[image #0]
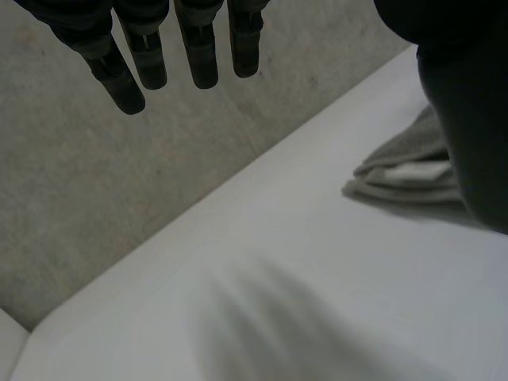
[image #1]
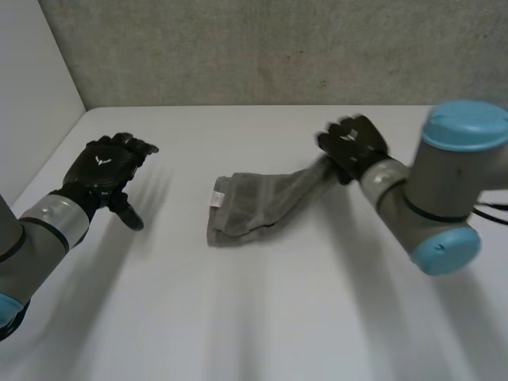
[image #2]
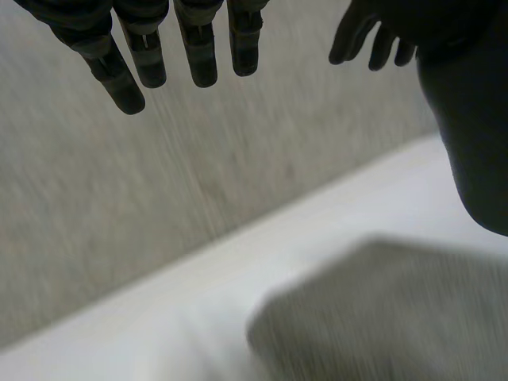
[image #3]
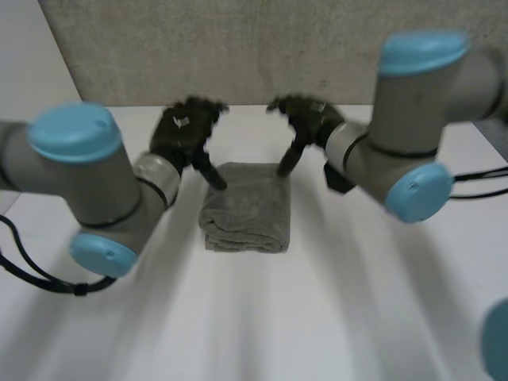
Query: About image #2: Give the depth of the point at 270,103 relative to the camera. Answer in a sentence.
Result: It's 0.667 m away.
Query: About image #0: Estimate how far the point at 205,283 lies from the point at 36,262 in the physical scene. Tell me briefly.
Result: About 0.395 m, straight-line.
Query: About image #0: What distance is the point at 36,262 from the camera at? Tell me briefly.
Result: About 0.560 m.
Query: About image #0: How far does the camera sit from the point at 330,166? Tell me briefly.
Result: About 0.454 m from the camera.
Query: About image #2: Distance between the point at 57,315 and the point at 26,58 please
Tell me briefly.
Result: Around 0.420 m.
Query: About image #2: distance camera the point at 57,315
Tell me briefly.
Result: Somewhere near 0.523 m.
